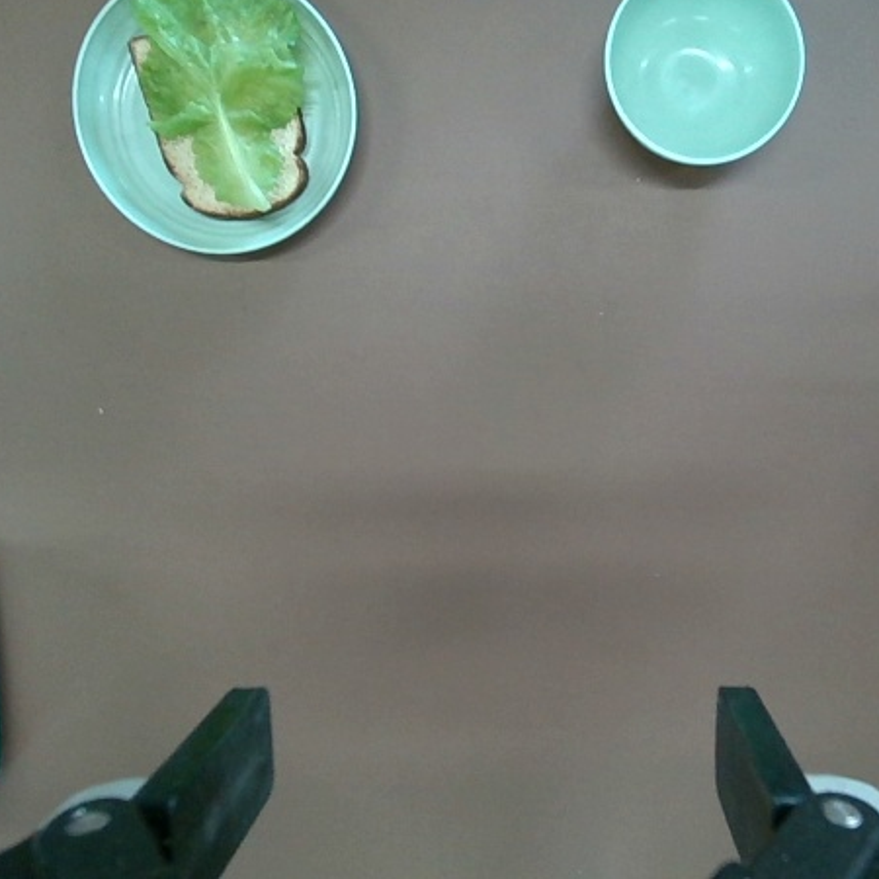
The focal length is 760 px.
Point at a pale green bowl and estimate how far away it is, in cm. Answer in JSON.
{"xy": [704, 38], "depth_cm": 53.6}
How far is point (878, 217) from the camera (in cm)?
56.7
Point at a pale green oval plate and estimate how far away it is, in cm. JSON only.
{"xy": [131, 174], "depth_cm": 54.7}
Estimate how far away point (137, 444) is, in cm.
58.4
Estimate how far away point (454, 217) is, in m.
0.563
